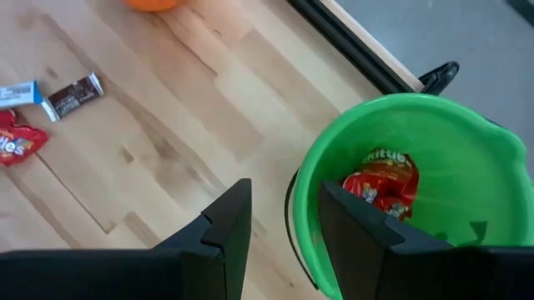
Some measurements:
Moving the red packet at (385, 179) away from the photo's centre by pulling: which side is the puller on, right or left?
Answer:
Right.
Which direction of camera yaw, right or left, would take the green bucket at (455, 175) farther from the middle of the image?
Answer:
Left.
